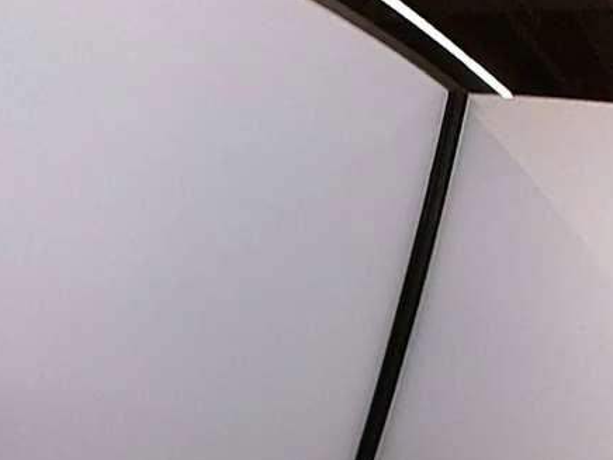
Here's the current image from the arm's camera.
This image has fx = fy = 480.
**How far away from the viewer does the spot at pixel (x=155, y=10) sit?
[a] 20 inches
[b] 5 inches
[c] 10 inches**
[a]

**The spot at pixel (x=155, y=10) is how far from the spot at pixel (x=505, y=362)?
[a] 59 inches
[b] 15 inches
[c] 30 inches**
[c]

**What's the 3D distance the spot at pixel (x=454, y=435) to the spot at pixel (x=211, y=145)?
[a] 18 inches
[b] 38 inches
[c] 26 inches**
[c]

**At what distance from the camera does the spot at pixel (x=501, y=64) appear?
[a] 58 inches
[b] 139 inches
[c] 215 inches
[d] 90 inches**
[b]

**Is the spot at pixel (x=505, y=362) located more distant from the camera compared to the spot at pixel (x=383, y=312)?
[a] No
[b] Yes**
[a]

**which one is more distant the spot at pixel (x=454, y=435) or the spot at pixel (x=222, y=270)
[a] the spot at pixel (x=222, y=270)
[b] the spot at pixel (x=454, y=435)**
[b]

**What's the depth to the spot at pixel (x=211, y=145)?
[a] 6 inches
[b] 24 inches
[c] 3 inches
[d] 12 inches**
[b]

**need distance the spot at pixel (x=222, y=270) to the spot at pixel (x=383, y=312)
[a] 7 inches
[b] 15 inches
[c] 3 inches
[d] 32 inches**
[b]

